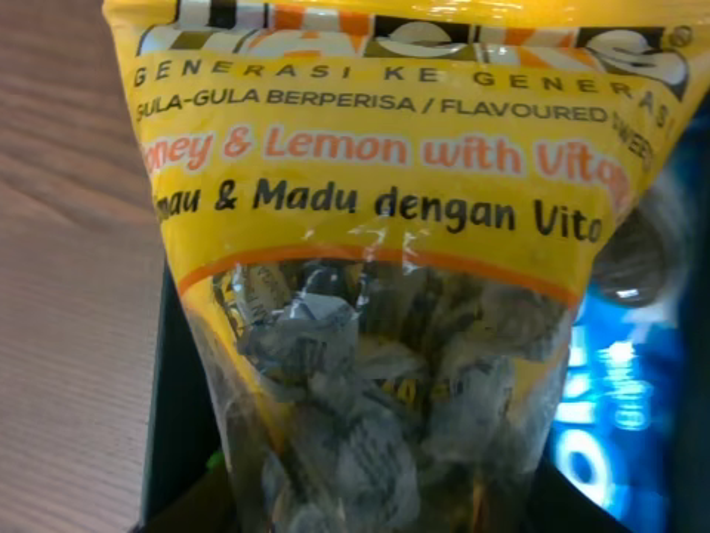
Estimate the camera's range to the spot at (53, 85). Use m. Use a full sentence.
The distance from the camera to the spot at (53, 85) is 0.249 meters.
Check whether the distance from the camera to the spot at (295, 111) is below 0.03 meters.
No
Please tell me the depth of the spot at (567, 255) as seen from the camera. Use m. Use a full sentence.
In this image, the depth of the spot at (567, 255) is roughly 0.066 meters.
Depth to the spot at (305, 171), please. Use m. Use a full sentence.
Seen from the camera, the spot at (305, 171) lies at a depth of 0.067 meters.
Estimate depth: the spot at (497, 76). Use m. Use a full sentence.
The camera is separated from the spot at (497, 76) by 0.075 meters.
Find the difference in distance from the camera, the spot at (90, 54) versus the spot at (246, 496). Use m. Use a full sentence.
From the viewpoint, the spot at (90, 54) is farther than the spot at (246, 496) by approximately 0.181 meters.
